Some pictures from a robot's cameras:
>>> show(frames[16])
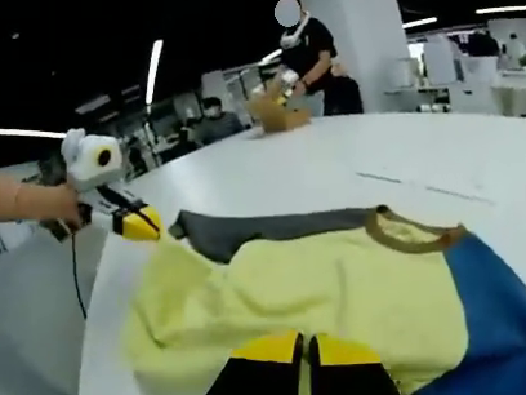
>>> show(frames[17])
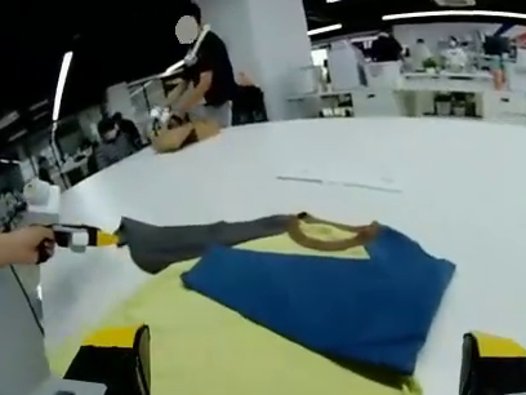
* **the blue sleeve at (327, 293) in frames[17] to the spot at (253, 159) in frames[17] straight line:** 58 cm
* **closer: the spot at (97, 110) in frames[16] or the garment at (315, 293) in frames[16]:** The garment at (315, 293) in frames[16]
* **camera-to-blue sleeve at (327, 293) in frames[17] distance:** 26 cm
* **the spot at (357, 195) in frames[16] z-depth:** 44 cm
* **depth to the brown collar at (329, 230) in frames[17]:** 37 cm
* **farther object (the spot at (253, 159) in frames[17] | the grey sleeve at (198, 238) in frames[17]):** The spot at (253, 159) in frames[17]
